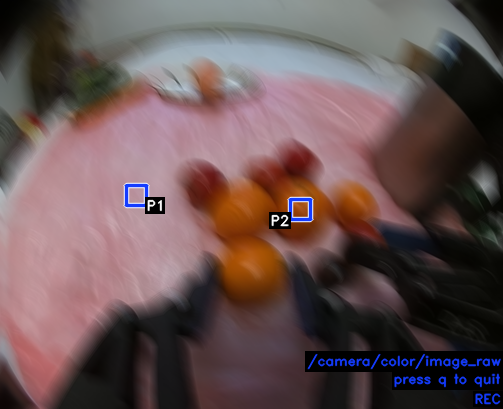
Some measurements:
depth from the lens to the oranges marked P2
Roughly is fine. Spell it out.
thirteen centimetres
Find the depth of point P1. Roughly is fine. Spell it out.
thirteen centimetres
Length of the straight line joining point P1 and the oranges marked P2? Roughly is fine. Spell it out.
twelve centimetres
